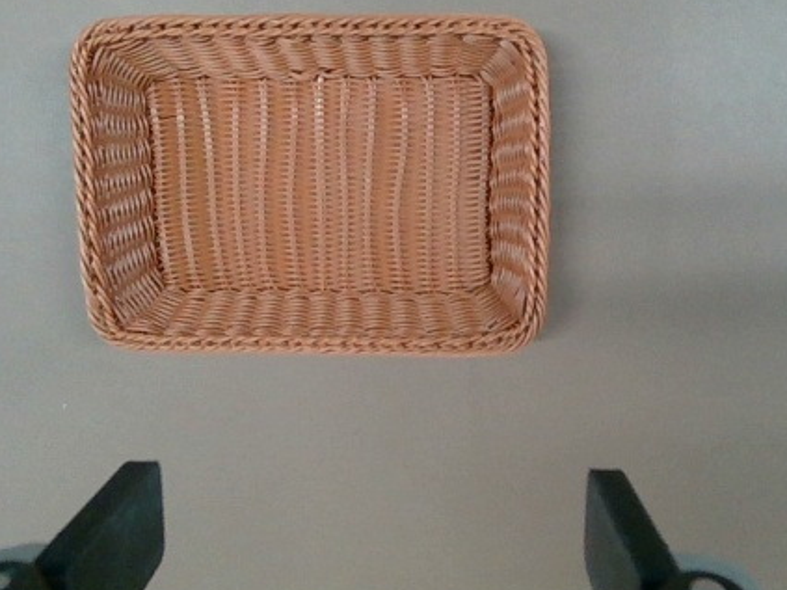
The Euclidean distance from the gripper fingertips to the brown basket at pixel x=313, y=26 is 413 mm.
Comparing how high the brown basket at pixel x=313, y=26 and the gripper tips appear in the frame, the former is higher.
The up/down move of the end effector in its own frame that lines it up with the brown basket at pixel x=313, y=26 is 179 mm up.
